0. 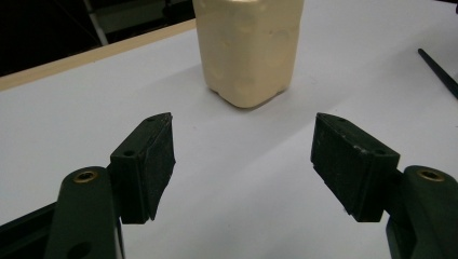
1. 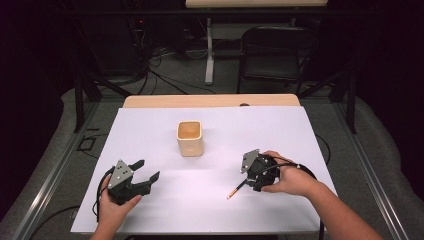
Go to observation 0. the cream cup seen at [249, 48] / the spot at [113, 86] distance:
20 cm
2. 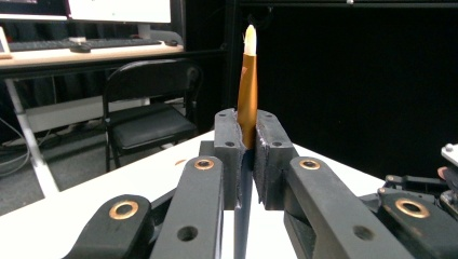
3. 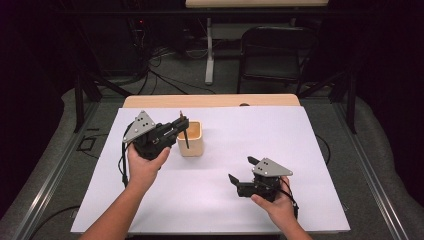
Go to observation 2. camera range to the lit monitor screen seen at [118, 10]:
143 cm
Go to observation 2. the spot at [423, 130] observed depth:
94 cm
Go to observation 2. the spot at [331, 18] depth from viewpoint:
109 cm
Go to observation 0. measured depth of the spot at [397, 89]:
27 cm
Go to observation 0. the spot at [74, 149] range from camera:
22 cm
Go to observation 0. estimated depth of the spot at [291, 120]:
24 cm
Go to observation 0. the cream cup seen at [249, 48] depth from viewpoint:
20 cm
